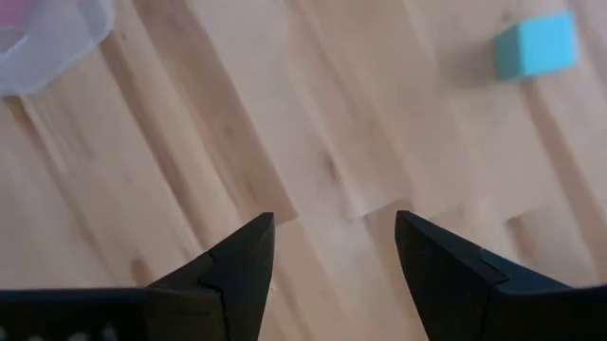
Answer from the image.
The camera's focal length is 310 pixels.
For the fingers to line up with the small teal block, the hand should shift 0.121 meters right.
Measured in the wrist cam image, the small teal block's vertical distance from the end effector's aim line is 0.064 meters up.
